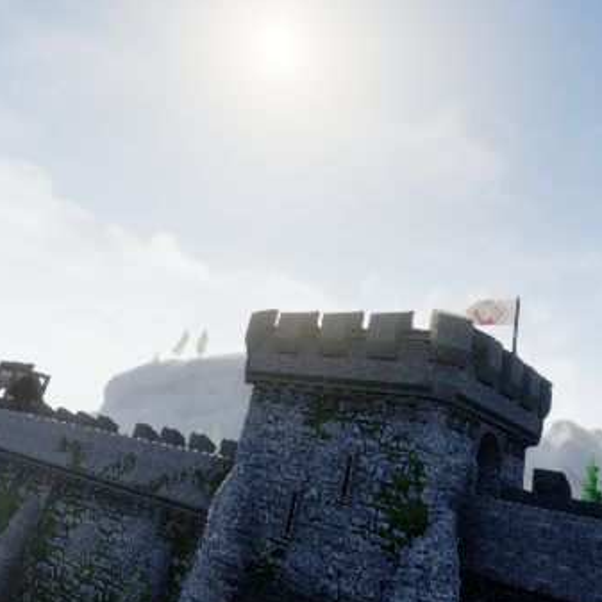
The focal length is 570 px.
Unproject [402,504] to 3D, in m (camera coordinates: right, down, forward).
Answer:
(3.81, 7.18, 21.45)

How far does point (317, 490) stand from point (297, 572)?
9.51 feet

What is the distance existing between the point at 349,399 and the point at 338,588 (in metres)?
6.60

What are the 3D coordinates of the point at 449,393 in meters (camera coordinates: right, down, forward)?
(5.63, 3.37, 21.46)

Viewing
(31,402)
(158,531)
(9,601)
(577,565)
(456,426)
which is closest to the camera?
(577,565)

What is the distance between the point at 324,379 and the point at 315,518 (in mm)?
5282

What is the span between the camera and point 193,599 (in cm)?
2493

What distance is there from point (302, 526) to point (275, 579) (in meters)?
2.15

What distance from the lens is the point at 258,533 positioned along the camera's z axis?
82.4 ft

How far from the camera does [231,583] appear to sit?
2474 centimetres

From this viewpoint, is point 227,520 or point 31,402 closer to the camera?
point 227,520

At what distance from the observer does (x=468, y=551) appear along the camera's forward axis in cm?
2219

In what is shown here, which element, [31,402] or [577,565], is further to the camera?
[31,402]

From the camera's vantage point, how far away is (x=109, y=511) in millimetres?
36283

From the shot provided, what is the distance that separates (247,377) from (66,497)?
1858cm

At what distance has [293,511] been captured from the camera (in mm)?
24216

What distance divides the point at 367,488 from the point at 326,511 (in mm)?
2016

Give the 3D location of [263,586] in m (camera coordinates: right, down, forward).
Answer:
(-1.22, 10.71, 23.74)

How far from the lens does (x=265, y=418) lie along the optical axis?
88.5ft

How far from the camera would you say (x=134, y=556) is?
33.7 m

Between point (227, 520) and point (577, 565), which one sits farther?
point (227, 520)

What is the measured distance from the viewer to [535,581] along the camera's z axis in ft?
67.2

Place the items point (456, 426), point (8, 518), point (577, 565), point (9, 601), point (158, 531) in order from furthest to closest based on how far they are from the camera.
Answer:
point (8, 518) → point (9, 601) → point (158, 531) → point (456, 426) → point (577, 565)
